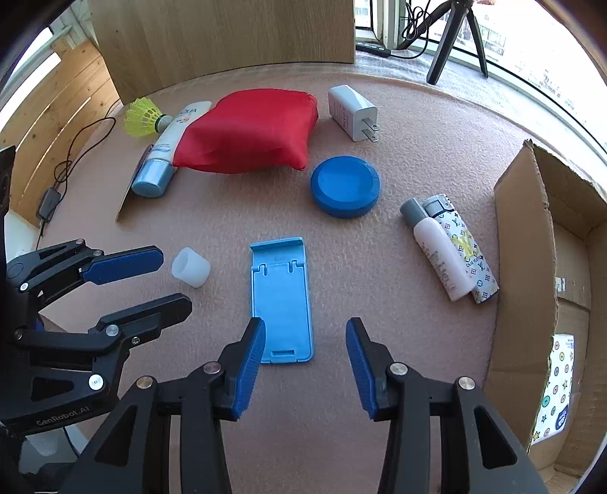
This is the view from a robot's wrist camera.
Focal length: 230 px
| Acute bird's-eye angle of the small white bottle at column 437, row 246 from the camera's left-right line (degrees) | 67 |
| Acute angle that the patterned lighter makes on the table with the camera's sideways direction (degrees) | 68 |
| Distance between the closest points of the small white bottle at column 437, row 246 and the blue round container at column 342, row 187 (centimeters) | 1.7 |
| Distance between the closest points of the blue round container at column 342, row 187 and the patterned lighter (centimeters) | 3.2 |
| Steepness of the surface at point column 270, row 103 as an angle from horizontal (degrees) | 18 |
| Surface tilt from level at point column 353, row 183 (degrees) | 1 |
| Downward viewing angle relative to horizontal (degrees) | 66 |
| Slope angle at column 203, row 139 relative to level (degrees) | 34 |
